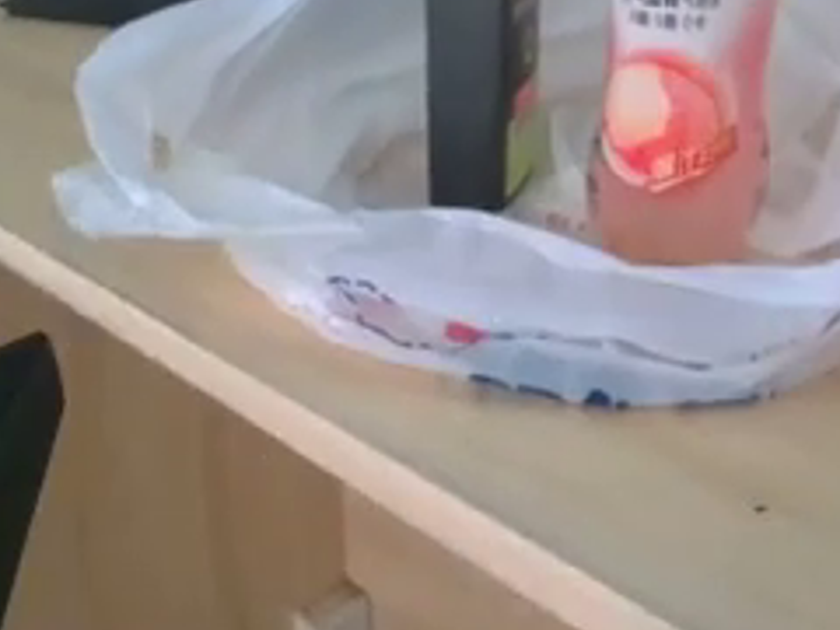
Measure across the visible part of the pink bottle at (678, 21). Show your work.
Real size ~ 5.7 cm
Edge pixels: (610, 19), (775, 26)
Size in pixels = sqrt((775 - 610)**2 + (26 - 19)**2) = 165 px
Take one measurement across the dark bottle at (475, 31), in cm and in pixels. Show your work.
Real size ~ 4.7 cm
Edge pixels: (428, 31), (537, 31)
Size in pixels = 537 - 428 = 109 px
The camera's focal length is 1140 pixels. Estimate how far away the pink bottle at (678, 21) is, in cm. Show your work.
Depth = focal length * real size / size in pixels = 1140 * 5.7 / 165 = 39.4 cm
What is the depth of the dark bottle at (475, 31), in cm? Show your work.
Depth = focal length * real size / size in pixels = 1140 * 4.7 / 109 = 49.2 cm
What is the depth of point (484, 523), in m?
0.342
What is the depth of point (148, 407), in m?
1.139
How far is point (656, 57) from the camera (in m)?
0.400
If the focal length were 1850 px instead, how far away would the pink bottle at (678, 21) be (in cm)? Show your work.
Depth = focal length * real size / size in pixels = 1850 * 5.7 / 165 = 63.9 cm
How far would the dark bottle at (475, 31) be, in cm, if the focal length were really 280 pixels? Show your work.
Depth = focal length * real size / size in pixels = 280 * 4.7 / 109 = 12.1 cm
